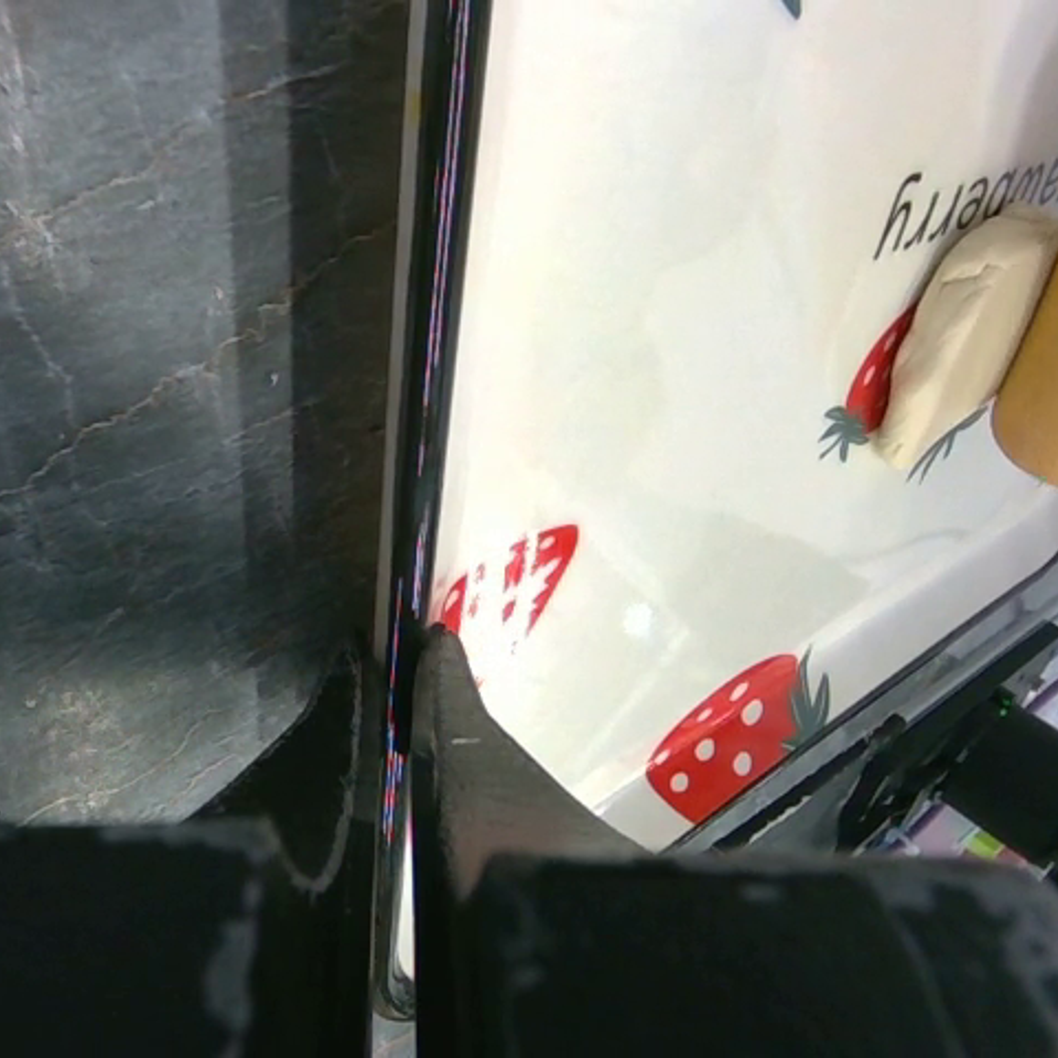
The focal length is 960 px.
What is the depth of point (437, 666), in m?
0.124
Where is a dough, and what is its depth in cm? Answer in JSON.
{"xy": [981, 296], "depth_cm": 20.1}
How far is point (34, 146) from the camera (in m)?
0.085
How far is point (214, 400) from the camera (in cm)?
11.1
